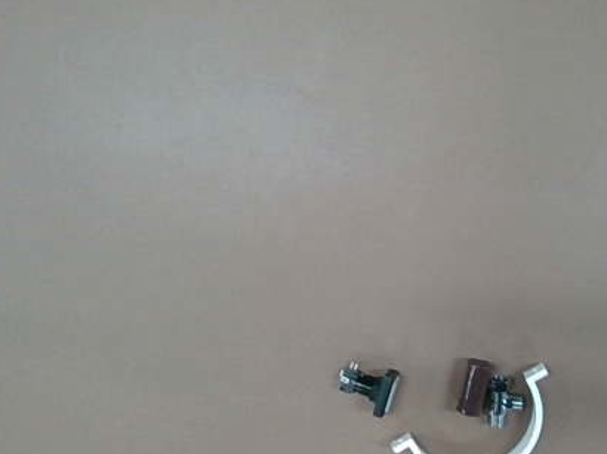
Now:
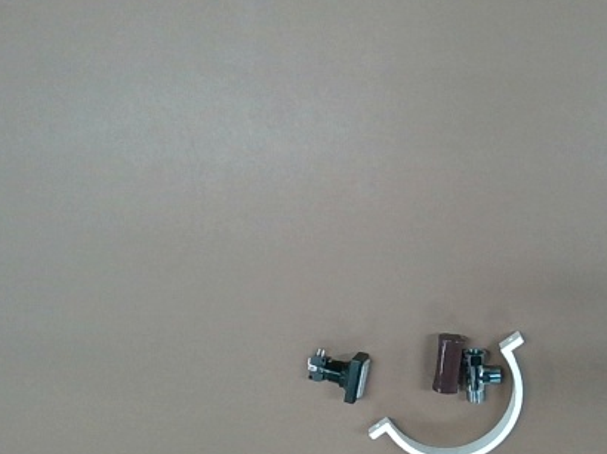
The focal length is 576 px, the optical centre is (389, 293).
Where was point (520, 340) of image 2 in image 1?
[544, 372]
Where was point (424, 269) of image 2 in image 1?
[460, 296]
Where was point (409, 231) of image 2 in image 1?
[450, 259]
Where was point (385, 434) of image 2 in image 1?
[408, 449]
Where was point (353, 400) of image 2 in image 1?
[381, 414]
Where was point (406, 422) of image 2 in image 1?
[428, 439]
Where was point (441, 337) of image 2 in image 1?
[470, 362]
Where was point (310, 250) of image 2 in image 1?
[353, 268]
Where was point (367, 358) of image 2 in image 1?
[398, 375]
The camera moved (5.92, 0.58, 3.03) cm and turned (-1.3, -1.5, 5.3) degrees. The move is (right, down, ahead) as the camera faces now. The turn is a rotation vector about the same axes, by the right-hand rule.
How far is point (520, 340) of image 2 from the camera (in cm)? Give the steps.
In image 1: (544, 372)
Lens distortion: small
With the camera's turn undone = (544, 372) rotated by (1.3, 1.5, -5.3) degrees = (566, 344)
Shift in x = 566 - 520 = 46 px
Pixels from centre = 566 - 389 = 177 px
Depth = (focal length * move right - pixels from centre * move ahead) / shift = (576 * 5.92 - 177 * 3.03) / 46 = (3409.92 - 536.31) / 46 = 2873.61 / 46 = 62.5 cm
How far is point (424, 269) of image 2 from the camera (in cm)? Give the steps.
In image 1: (460, 296)
Lens distortion: small
With the camera's turn undone = (460, 296) rotated by (1.3, 1.5, -5.3) degrees = (475, 276)
Shift in x = 475 - 424 = 51 px
Pixels from centre = 475 - 389 = 86 px
Depth = (focal length * move right - pixels from centre * move ahead) / shift = (576 * 5.92 - 86 * 3.03) / 51 = (3409.92 - 260.58) / 51 = 3149.34 / 51 = 61.8 cm
